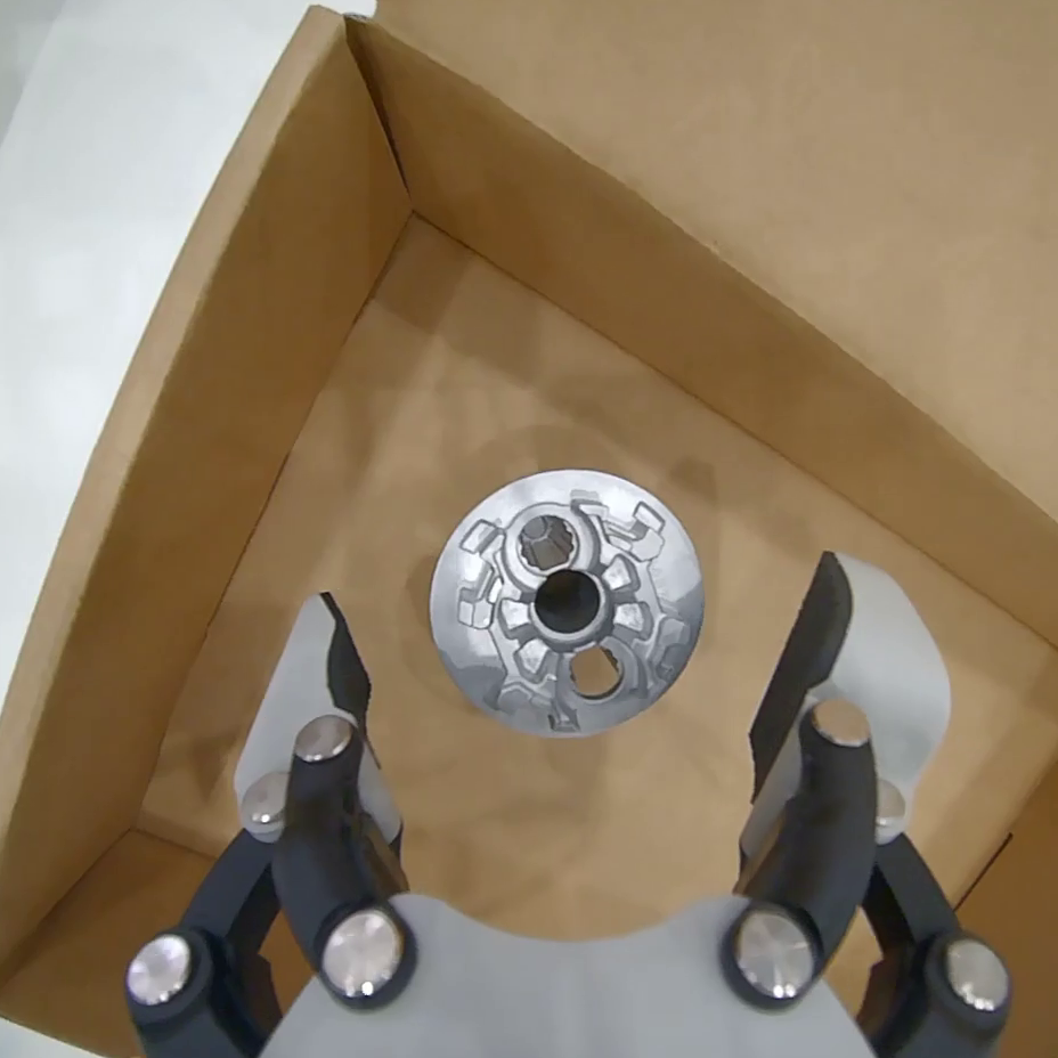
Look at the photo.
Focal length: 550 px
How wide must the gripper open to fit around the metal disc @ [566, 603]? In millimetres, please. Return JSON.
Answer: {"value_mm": 55}
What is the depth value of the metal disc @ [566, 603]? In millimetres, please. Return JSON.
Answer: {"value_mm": 112}
